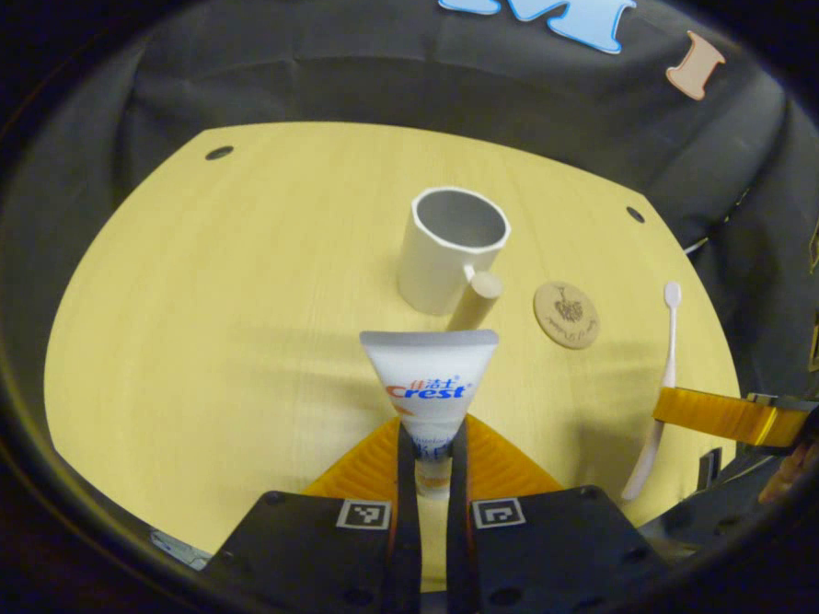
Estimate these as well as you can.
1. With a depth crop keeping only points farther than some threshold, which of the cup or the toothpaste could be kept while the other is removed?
the cup
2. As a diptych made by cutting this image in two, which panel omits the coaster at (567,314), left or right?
left
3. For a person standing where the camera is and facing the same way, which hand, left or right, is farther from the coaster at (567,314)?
left
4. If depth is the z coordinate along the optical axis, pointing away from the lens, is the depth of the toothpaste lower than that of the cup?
yes
